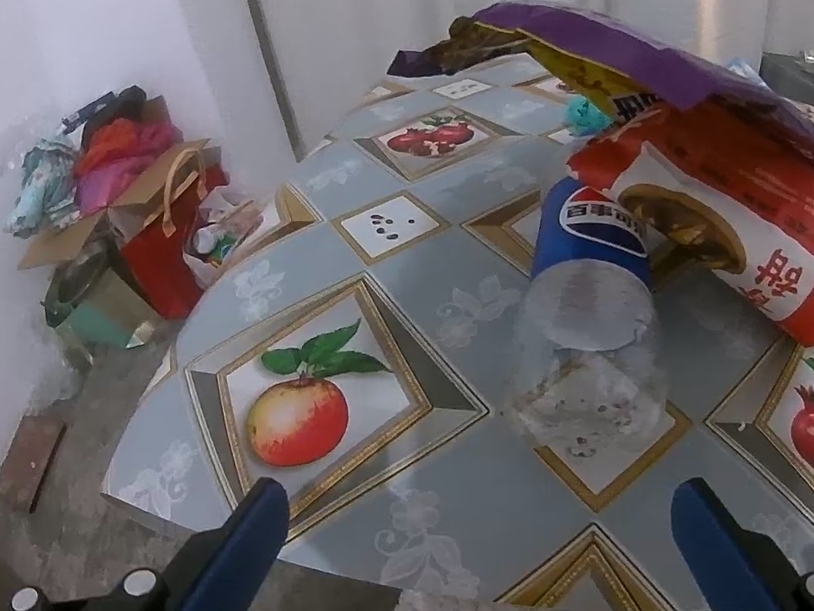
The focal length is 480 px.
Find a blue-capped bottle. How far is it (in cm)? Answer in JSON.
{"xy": [587, 384], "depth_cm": 17.2}
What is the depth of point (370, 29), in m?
1.01
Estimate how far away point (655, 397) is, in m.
0.18
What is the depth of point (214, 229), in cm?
103.3
